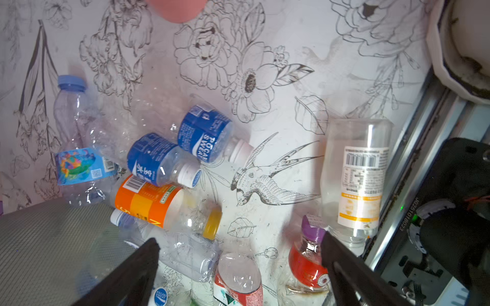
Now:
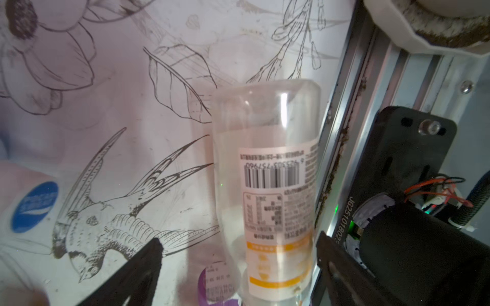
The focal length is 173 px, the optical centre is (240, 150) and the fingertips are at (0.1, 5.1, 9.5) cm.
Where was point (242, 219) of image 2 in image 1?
[340, 181]
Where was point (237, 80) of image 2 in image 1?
[341, 113]
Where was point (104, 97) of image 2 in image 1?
[272, 117]
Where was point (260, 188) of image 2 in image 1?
[354, 165]
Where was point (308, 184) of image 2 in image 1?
[380, 168]
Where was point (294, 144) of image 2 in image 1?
[374, 147]
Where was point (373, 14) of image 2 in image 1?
[440, 80]
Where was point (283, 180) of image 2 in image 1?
[366, 163]
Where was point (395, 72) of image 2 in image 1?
[463, 114]
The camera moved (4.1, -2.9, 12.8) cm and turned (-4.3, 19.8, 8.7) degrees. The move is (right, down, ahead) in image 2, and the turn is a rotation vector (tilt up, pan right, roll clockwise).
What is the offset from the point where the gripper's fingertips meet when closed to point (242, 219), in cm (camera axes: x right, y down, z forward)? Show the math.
Same point in image 1: (340, 181)
Lens distortion: small
With the camera's turn undone = (340, 181) rotated by (4.3, -19.8, -8.7) degrees = (273, 155)
Disparity in y = 155 - 219 = -64 px
Pixels from centre = 155 - 150 = 5 px
Depth = (focal length · move down - pixels from centre · move ahead) / disparity = (173 · (-2.9) - 5 · 12.8) / (-64) = (-501.7 - 64) / (-64) = -565.7 / (-64) = 8.8 cm
Right of the camera ≈ 0.1 cm
Down from the camera ≈ 3.3 cm
From the fingertips = (right, down, depth) - fingertips = (0.1, 3.3, 8.8) - (0.1, 5.1, 9.5) = (0.0, -1.8, -0.7) cm
Would closing now pinch that exact spot? no
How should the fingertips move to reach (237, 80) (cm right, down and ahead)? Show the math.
Same point in image 1: (341, 113)
Lens distortion: small
With the camera's turn undone = (341, 113) rotated by (4.3, -19.8, -8.7) degrees = (267, 95)
Disparity in x = 267 - 237 = 30 px
Pixels from centre = 267 - 240 = 27 px
Depth = (focal length · move right - pixels from centre · move ahead) / disparity = (173 · 4.1 - 27 · 12.8) / 30 = (709.3 - 345.6) / 30 = 363.7 / 30 = 12.1 cm
Right of the camera ≈ -0.2 cm
Down from the camera ≈ -4.5 cm
From the fingertips = (right, down, depth) - fingertips = (-0.2, -4.5, 12.1) - (0.1, 5.1, 9.5) = (-0.3, -9.6, 2.6) cm
Would closing now pinch that exact spot? no
